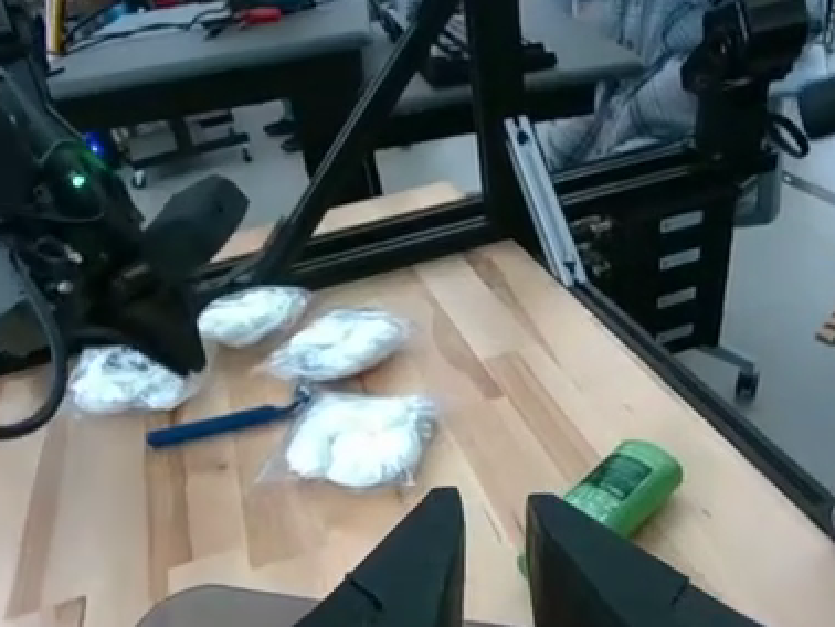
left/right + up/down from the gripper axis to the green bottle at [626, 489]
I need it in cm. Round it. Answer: right by 9, then down by 11
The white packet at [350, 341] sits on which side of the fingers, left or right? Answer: left
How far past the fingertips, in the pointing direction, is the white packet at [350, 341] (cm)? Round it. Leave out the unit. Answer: 39
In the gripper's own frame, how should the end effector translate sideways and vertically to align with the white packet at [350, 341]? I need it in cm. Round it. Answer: left by 7, then down by 8
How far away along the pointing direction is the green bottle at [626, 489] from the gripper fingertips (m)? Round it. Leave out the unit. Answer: 0.22
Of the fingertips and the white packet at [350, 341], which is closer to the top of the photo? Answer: the white packet at [350, 341]
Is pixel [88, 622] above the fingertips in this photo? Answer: no
